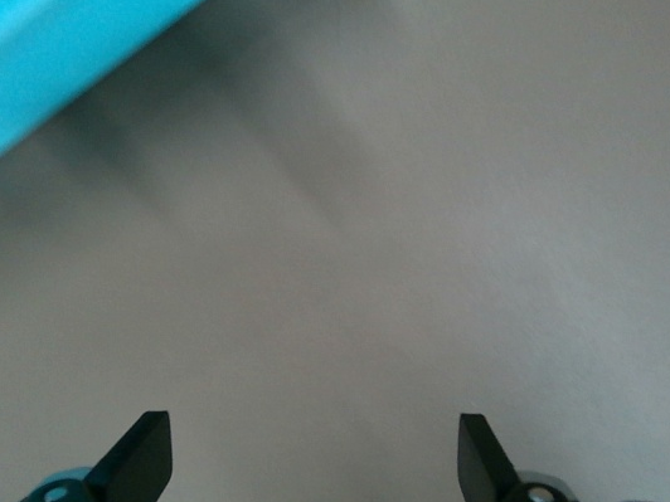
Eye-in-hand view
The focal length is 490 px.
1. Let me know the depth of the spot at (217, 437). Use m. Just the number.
0.320
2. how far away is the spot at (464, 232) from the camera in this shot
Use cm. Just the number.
27.0
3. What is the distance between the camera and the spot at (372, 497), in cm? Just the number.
32.2
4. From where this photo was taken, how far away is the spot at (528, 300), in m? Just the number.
0.277
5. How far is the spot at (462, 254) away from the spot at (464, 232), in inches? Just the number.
0.5
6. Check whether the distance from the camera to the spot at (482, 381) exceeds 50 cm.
no
